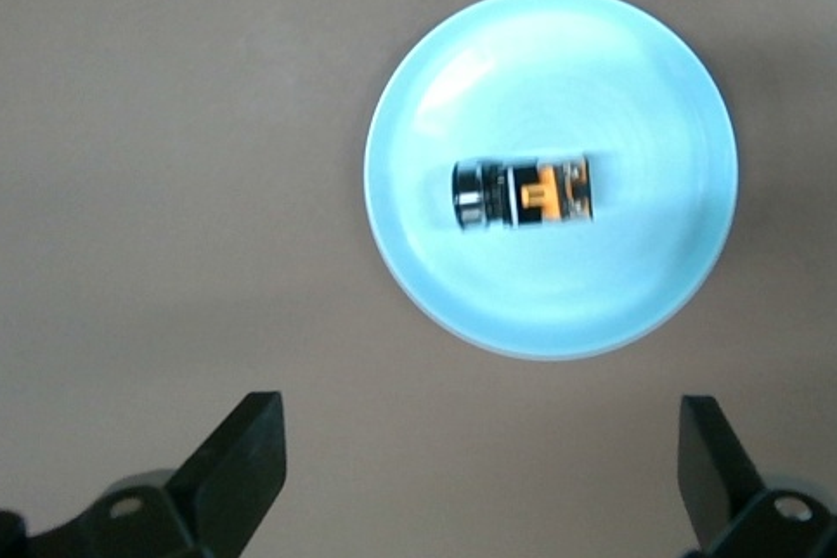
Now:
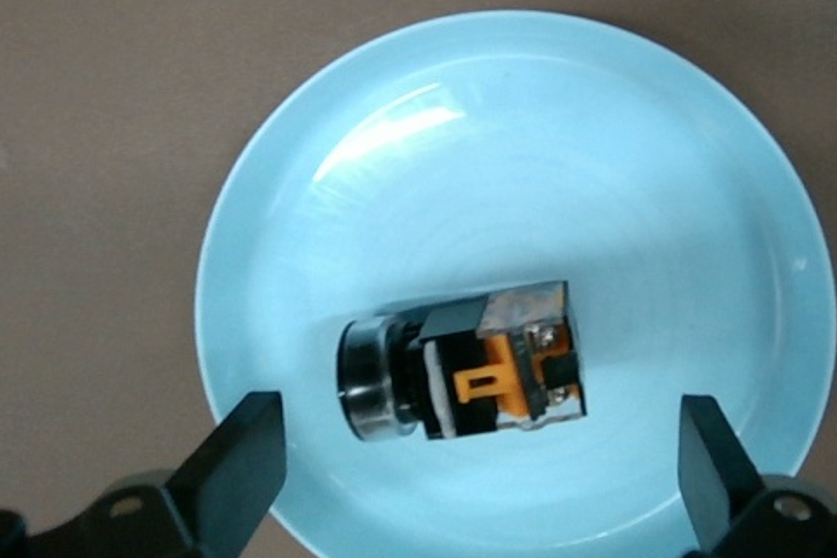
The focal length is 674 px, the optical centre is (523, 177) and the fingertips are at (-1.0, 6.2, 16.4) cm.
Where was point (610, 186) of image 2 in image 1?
[615, 99]
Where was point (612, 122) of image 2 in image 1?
[620, 61]
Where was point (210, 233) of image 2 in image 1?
[378, 109]
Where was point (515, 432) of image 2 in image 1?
[551, 226]
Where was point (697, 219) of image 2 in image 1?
[664, 123]
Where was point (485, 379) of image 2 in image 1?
[538, 192]
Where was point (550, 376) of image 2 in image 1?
[575, 194]
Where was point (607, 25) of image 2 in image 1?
[622, 2]
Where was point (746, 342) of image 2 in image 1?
[685, 195]
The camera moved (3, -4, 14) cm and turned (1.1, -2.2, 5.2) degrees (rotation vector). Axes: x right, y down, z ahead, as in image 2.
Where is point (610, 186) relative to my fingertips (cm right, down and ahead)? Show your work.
Same point in image 1: (615, 99)
Lens distortion: small
Corrected for the turn = (615, 99) rotated by (-1.1, 2.2, -5.2) degrees = (634, 102)
Parallax in y = 102 - 186 = -84 px
Pixels from centre = 102 - 177 = -75 px
Depth = (focal length · move down - pixels from centre · move ahead) / parallax = (674 · (-4) - (-75) · 14) / (-84) = (-2696 - (-1050)) / (-84) = -1646 / (-84) = 19.6 cm
Right of the camera = (x - centre x) · depth / focal length = (610 - 523) · 19.6 / 674 = 2.5 cm
Down from the camera = (y - centre y) · depth / focal length = (186 - 177) · 19.6 / 674 = 0.3 cm
From the fingertips = (right, down, depth) - fingertips = (2.5, 0.3, 19.6) - (-1.0, 6.2, 16.4) = (3.5, -5.9, 3.2) cm
Between the fingers? no
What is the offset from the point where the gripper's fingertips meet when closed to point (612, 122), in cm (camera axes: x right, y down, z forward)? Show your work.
Same point in image 1: (620, 61)
Lens distortion: small
Corrected for the turn = (620, 61) rotated by (-1.1, 2.2, -5.2) degrees = (636, 64)
Parallax in y = 64 - 122 = -58 px
Pixels from centre = 64 - 177 = -113 px
Depth = (focal length · move down - pixels from centre · move ahead) / parallax = (674 · (-4) - (-113) · 14) / (-58) = (-2696 - (-1582)) / (-58) = -1114 / (-58) = 19.2 cm
Right of the camera = (x - centre x) · depth / focal length = (612 - 523) · 19.2 / 674 = 2.5 cm
Down from the camera = (y - centre y) · depth / focal length = (122 - 177) · 19.2 / 674 = -1.6 cm
From the fingertips = (right, down, depth) - fingertips = (2.5, -1.6, 19.2) - (-1.0, 6.2, 16.4) = (3.5, -7.8, 2.8) cm
Between the fingers? no
